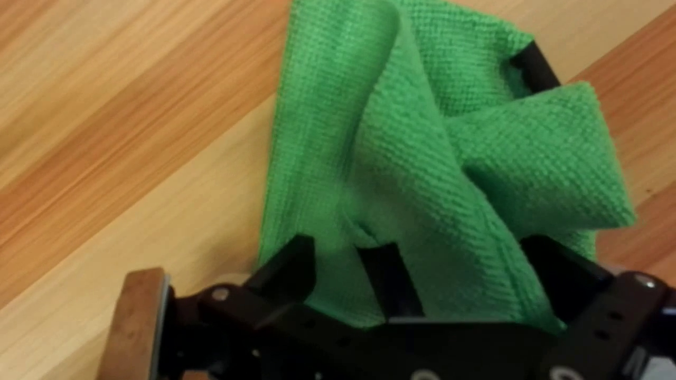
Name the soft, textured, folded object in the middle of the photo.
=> It is a cloth, such as a small towel.
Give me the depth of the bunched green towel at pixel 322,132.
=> It's about 0.140 m away.
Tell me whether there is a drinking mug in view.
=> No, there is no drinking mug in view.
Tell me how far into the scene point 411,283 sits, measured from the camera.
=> The camera is 0.132 m from point 411,283.
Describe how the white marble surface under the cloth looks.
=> The surface isn't white marble; it is wood-look, with light and reddish-brown diagonal bands.
